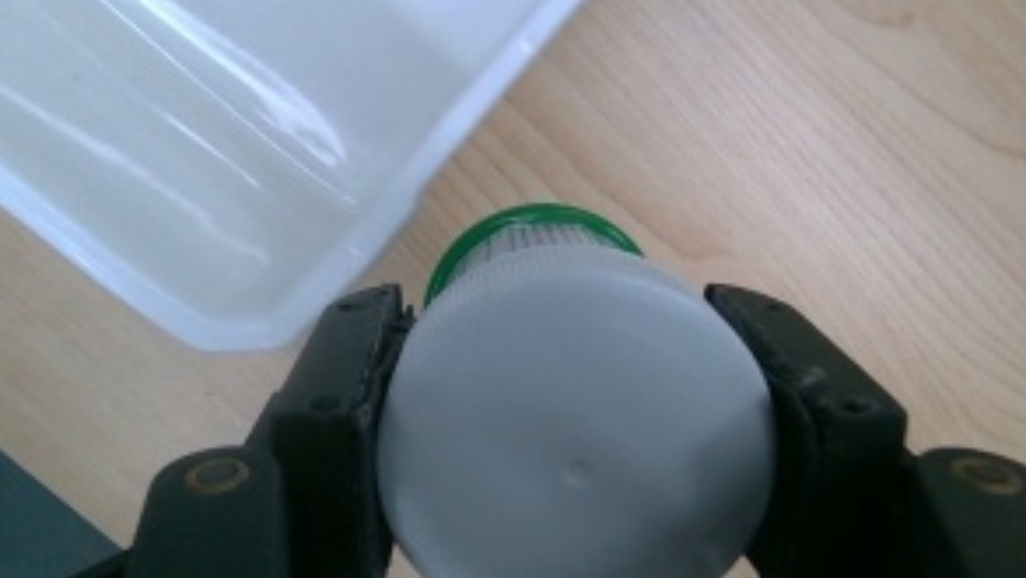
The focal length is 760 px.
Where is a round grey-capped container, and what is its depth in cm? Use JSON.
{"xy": [576, 446], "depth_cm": 8.1}
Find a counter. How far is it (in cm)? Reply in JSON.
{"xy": [940, 131], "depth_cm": 26.2}
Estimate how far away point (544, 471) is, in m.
0.081
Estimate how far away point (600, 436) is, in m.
0.081
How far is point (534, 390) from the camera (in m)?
0.080
